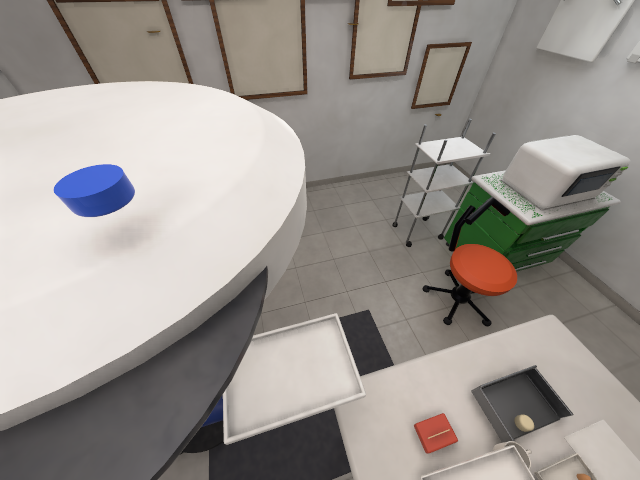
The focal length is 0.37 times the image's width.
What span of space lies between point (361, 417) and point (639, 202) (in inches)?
108.62

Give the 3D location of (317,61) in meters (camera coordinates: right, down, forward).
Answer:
(-0.024, -1.734, 2.442)

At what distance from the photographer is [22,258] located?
8.17 inches

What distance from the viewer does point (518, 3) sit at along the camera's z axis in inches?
100.14

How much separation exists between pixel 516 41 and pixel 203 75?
3185 millimetres

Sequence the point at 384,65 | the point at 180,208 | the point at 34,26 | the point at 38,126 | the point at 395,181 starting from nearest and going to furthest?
the point at 180,208
the point at 38,126
the point at 34,26
the point at 384,65
the point at 395,181

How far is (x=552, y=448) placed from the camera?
1.02 m

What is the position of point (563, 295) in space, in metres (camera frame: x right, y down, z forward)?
(2.264, 0.516, 2.337)

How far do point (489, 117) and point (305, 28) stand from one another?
2410 mm

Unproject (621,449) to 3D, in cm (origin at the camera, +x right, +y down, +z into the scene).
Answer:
(121.5, 84.5, 101.3)

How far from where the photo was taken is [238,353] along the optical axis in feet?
0.74

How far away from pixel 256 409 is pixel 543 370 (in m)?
1.35

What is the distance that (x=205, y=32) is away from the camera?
207.4 cm

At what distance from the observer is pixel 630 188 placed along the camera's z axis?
6.694 ft

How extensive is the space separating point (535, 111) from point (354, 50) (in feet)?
6.44

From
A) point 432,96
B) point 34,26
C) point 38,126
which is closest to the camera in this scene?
point 38,126

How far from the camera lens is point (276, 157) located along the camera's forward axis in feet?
1.16

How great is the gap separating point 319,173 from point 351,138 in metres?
0.59

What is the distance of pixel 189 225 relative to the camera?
243 millimetres

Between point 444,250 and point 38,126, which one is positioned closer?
point 38,126

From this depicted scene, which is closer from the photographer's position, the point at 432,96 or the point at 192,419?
the point at 192,419

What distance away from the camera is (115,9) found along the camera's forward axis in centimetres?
182.8

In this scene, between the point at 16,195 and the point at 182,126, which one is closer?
the point at 16,195
